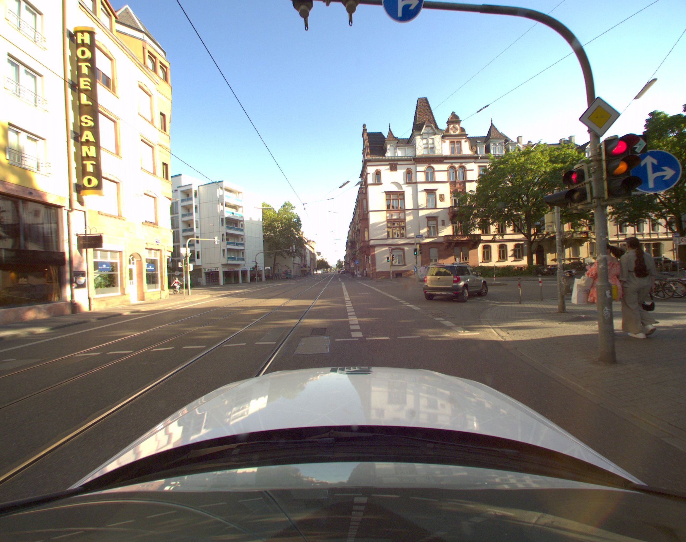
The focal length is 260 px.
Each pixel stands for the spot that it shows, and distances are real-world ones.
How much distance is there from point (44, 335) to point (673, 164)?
1525 centimetres

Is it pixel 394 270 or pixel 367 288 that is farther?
pixel 394 270

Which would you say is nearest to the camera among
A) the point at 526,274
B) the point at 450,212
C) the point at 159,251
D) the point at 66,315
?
the point at 66,315

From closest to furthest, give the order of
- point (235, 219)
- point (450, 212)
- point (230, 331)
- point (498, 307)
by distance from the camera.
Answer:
point (230, 331) → point (498, 307) → point (450, 212) → point (235, 219)

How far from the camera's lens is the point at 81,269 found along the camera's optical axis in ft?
41.0

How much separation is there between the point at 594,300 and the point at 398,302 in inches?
273

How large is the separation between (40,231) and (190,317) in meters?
8.02

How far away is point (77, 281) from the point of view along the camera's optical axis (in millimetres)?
12298

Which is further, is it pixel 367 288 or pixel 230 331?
pixel 367 288

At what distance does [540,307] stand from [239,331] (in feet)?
31.3

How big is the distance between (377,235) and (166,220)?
24872 mm

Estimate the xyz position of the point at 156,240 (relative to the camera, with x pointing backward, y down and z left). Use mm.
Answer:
(-17879, -2000, 13328)

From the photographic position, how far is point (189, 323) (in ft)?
28.4

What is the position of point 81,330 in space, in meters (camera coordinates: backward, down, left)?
(-8.62, 2.02, 8.95)

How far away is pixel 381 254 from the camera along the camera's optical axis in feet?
120

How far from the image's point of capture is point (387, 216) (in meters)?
36.8

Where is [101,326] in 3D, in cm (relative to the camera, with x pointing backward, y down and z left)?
(-918, 200, 880)

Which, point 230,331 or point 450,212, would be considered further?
point 450,212

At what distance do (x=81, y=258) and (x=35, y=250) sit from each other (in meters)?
1.70

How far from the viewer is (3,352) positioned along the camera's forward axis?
20.6 feet

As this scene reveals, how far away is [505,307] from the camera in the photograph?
29.6ft

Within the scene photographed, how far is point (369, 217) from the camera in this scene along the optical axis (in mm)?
36749

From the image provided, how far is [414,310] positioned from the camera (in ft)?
30.1
